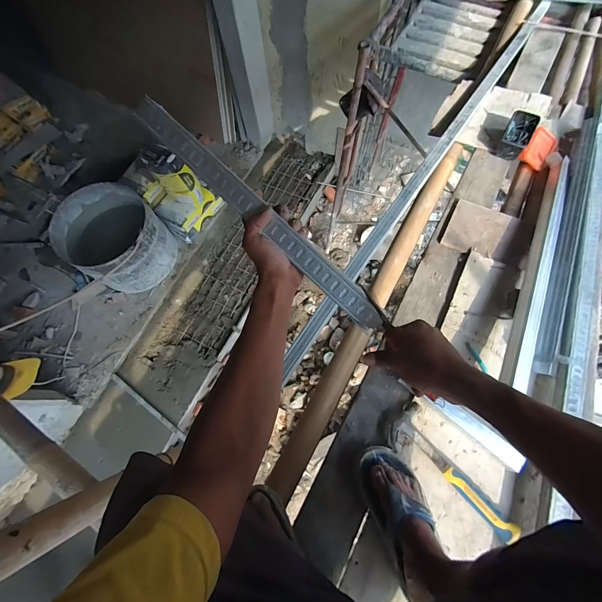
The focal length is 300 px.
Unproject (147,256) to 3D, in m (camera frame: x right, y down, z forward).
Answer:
(-1.319, -0.386, 2.549)

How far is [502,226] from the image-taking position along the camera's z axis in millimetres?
851

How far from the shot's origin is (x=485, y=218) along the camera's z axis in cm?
85.7

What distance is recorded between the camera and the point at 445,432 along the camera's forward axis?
25.34 inches

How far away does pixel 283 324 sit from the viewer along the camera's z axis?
0.395m

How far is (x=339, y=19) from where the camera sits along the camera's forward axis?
2.104 meters

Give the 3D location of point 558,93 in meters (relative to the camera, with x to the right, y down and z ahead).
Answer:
(0.945, -0.763, 1.087)

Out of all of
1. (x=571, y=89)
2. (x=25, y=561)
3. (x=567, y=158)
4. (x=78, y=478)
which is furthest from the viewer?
(x=571, y=89)

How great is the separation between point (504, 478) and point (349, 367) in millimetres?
378

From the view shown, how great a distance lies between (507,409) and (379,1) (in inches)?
104.98

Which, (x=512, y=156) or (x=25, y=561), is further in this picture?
(x=512, y=156)

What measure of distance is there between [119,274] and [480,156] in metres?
2.592

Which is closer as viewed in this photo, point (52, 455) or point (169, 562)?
point (169, 562)

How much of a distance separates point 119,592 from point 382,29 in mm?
1952

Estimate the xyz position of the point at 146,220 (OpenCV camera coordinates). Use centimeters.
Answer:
(-127.0, -66.7, 244.0)

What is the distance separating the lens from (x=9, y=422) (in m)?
0.806

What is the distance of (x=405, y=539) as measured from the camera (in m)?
0.516

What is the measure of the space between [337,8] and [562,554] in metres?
2.862

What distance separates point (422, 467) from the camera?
62.8 cm

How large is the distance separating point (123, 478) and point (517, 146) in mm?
1248

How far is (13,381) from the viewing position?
109.4 cm

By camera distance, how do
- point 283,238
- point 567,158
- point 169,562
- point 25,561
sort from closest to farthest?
1. point 169,562
2. point 283,238
3. point 25,561
4. point 567,158

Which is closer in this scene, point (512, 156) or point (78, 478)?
point (78, 478)
